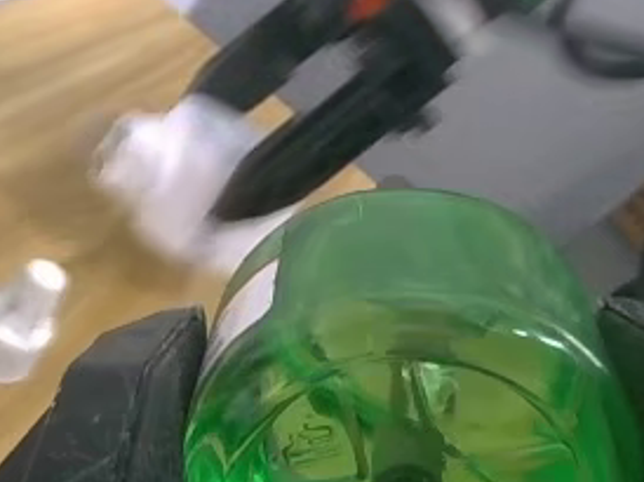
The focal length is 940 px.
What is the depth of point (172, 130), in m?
0.33
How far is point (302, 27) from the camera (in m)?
0.31
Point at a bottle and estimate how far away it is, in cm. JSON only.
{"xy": [405, 426], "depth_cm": 8.6}
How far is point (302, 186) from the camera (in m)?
0.32
